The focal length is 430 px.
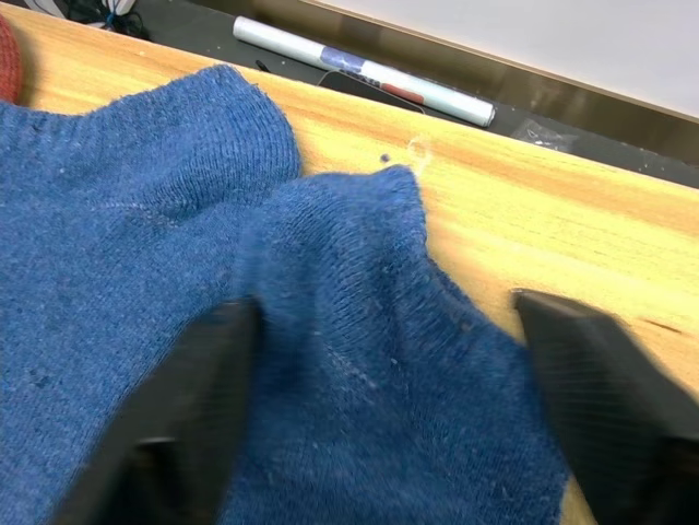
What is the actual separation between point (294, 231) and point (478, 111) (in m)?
0.836

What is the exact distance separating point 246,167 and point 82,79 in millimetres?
69

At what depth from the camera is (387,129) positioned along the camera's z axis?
0.123m

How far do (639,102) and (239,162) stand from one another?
87.2 cm

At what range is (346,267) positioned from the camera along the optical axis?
9.4cm

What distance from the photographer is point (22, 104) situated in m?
0.129

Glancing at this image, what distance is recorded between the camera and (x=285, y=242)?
0.098 meters

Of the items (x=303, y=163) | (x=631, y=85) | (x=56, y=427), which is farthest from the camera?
(x=631, y=85)

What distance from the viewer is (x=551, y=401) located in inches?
3.43

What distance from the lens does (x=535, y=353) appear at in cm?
9.5

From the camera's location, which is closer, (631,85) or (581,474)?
(581,474)

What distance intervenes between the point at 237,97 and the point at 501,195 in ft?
0.253

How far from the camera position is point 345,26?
0.871 metres

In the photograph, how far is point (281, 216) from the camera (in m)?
0.099

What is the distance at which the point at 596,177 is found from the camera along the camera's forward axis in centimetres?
11.8

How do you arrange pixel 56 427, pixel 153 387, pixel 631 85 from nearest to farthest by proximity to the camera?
pixel 153 387 < pixel 56 427 < pixel 631 85

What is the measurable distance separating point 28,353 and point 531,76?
883 millimetres

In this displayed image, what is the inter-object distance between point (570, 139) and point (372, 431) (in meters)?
0.911

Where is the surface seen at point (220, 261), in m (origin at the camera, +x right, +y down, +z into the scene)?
(-0.031, 0.001, 0.102)

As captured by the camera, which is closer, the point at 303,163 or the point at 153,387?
the point at 153,387

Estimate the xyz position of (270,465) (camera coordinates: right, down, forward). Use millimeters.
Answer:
(-16, 42, 86)

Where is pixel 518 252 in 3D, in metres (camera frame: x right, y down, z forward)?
(0.043, -0.002, 0.111)

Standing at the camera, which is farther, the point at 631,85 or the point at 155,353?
the point at 631,85
